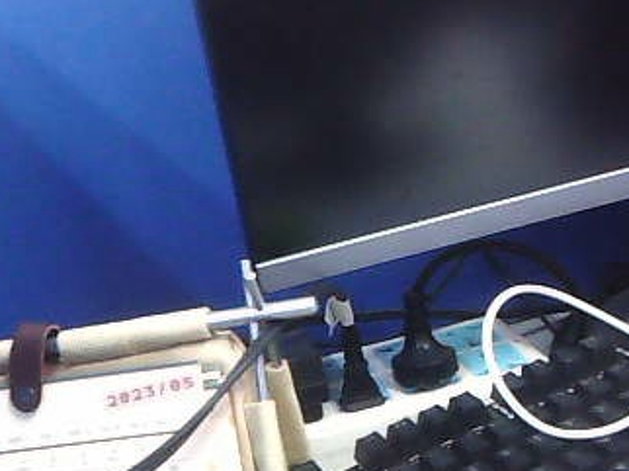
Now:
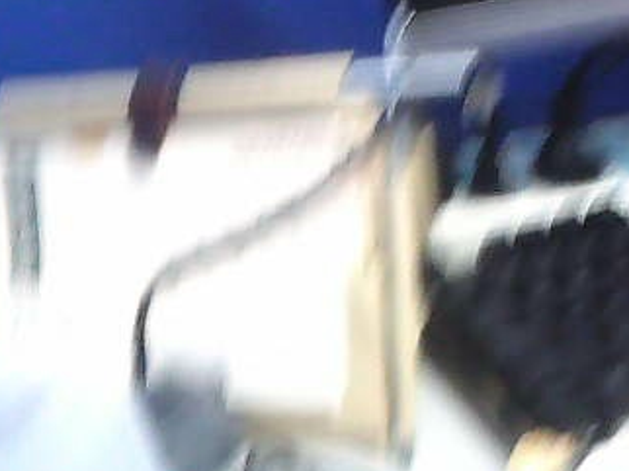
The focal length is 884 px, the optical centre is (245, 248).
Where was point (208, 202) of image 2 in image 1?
[87, 454]
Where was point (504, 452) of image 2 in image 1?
out of view
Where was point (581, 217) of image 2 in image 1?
[437, 426]
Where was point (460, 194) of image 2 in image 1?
[328, 413]
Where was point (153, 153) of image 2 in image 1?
[32, 411]
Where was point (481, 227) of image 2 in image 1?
[352, 442]
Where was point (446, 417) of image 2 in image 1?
out of view
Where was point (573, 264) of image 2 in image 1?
out of view
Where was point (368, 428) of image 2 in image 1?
out of view
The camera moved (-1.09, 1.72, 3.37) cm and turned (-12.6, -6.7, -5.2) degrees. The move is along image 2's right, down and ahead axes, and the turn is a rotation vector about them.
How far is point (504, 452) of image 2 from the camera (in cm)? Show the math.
Match in image 1: out of view, so can't triangulate
Depth ≈ 35.6 cm
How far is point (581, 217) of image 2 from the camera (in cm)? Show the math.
Match in image 1: (437, 426)
Lens distortion: small
Corrected for the turn = (437, 426) rotated by (12.6, 6.7, 5.2) degrees = (535, 253)
Parallax in x = 535 - 581 = -46 px
Pixels from centre = 535 - 245 = 290 px
Depth = (focal length × move right - pixels from centre × move ahead) / parallax = (884 × (-1.09) - 290 × 3.37) / (-46) = (-963.56 - 977.3) / (-46) = -1940.86 / (-46) = 42.2 cm
